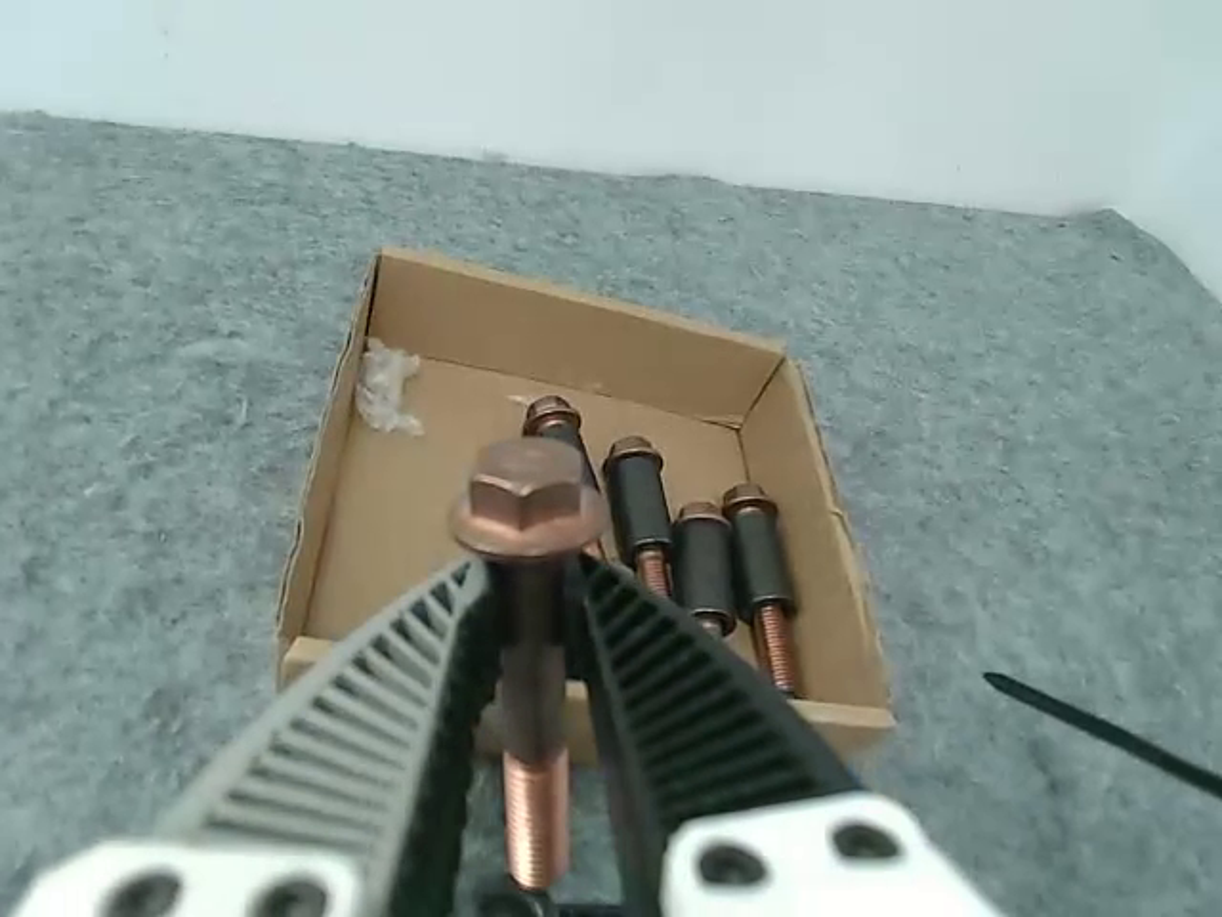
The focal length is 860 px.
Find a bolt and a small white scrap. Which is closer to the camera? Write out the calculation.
Bolt: at (531, 512), depth ≈ 10.9 cm
Small white scrap: at (386, 384), depth ≈ 28.5 cm
Comparison: 10.9 < 28.5
Closer to the camera: bolt
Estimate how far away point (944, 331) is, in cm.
46.0
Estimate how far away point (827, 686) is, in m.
0.253
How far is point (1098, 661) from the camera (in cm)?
31.7
